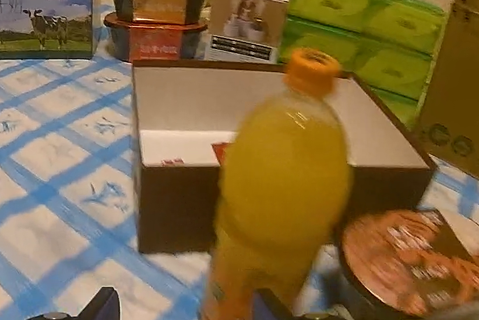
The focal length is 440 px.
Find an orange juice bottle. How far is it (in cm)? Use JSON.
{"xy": [284, 167], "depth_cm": 25.8}
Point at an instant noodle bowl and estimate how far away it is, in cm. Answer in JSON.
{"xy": [429, 265], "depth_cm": 36.9}
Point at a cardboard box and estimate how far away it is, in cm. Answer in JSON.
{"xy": [190, 107], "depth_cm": 62.8}
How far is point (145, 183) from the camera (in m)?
0.398
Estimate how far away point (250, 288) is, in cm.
31.6
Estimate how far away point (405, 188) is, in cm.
44.9
